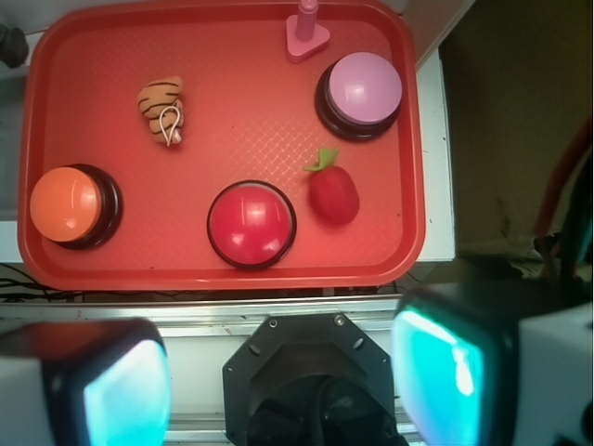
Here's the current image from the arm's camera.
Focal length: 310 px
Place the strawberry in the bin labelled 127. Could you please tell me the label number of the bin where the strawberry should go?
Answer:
Bin 127
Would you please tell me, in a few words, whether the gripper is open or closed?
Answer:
It is open
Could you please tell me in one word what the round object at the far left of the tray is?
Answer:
Button
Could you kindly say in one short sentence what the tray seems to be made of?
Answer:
The tray seems to be made of plastic.
In this picture, how far from the camera is the spot at pixel x=177, y=335? Use cm.
Answer:
28.8
i need the depth for the tiger near x=163, y=107
Use cm.
Answer:
27.3
What is the true 3D distance from the spot at pixel x=255, y=317 to the spot at pixel x=177, y=335? Use cm.
Answer:
7.7
Kindly provide the distance between the spot at pixel x=524, y=244 and the tiger near x=163, y=107. Use cm.
Answer:
37.6
